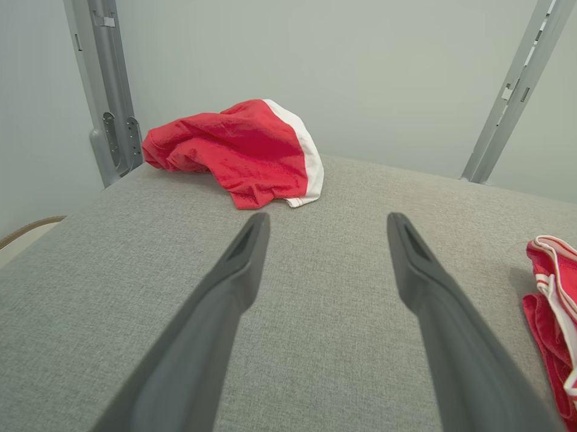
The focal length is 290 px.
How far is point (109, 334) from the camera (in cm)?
21.0
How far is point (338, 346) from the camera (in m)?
0.224
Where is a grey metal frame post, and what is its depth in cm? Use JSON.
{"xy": [486, 160], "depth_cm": 80.4}
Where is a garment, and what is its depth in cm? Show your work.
Position in the image: (248, 144)
Endpoints: (145, 157), (317, 152)
Size in the image = sqrt((317 - 145)**2 + (157 - 152)**2) = 172 px
True size ~ 22.3 cm
Distance = focal length * true size / size in the image = 290 * 22.3 / 172 = 37.6 cm
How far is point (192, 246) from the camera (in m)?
0.286
